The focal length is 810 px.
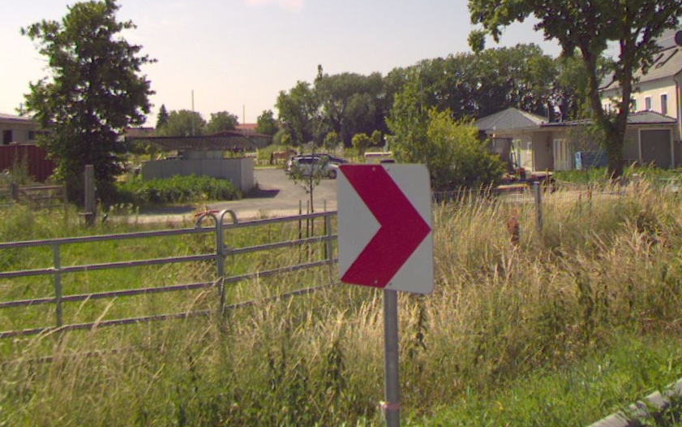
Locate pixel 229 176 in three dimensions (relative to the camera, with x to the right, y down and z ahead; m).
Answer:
(-5.51, -1.76, 39.62)

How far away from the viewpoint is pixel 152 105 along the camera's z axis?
118 feet

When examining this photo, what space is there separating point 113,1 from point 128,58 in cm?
300

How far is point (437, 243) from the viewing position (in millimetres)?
10256

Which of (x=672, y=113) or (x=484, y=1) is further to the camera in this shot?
(x=672, y=113)

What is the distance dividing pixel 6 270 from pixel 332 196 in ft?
69.0

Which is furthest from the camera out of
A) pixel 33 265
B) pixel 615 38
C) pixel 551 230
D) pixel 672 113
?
pixel 672 113

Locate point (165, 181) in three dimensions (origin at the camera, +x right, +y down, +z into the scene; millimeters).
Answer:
(-8192, -1447, 37351)

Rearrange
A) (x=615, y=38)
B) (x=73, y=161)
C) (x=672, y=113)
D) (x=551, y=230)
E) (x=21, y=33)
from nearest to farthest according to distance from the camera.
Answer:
(x=551, y=230) → (x=21, y=33) → (x=73, y=161) → (x=615, y=38) → (x=672, y=113)

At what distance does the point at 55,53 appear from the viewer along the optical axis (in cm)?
3188

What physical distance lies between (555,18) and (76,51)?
2335 cm

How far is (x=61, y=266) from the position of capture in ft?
55.5

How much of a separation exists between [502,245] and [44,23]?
27098 millimetres

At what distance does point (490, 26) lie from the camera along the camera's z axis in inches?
1528

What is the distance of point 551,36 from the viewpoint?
39942 mm

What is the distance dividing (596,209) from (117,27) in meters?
26.9

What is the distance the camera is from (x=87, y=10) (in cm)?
3294

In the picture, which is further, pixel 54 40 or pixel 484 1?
pixel 484 1

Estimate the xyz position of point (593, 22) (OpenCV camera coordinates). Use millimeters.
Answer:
(12408, -9031, 39178)

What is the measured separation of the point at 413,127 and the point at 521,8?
606 inches

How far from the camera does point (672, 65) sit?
5172 centimetres

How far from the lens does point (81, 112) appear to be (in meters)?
33.1

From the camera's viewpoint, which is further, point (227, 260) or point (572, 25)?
point (572, 25)
